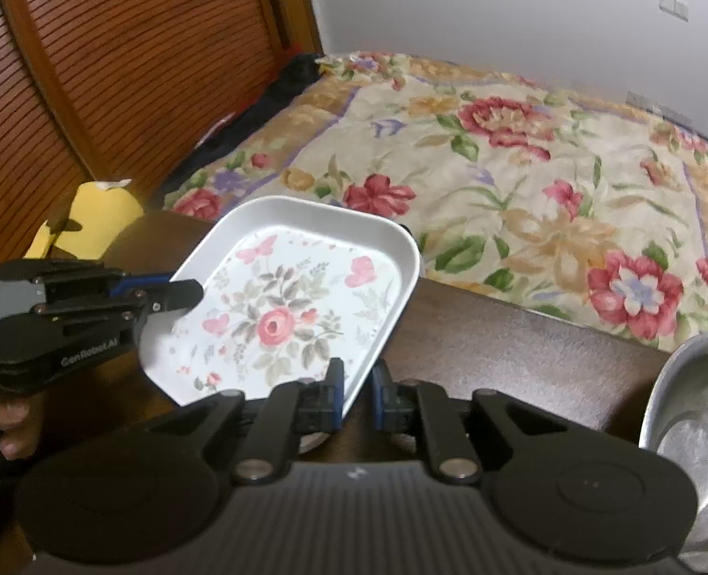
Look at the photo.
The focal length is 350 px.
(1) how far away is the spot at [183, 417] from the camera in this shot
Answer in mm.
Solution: From the viewpoint of this photo, the spot at [183, 417] is 75 mm away.
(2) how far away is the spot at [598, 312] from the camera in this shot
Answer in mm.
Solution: From the viewpoint of this photo, the spot at [598, 312] is 452 mm away.
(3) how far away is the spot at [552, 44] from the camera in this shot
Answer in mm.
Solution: From the viewpoint of this photo, the spot at [552, 44] is 1175 mm away.
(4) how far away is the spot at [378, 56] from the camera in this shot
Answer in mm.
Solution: From the viewpoint of this photo, the spot at [378, 56] is 1004 mm away.
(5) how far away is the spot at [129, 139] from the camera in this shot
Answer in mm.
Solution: From the viewpoint of this photo, the spot at [129, 139] is 635 mm away.
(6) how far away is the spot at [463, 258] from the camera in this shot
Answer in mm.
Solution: From the viewpoint of this photo, the spot at [463, 258] is 549 mm away.
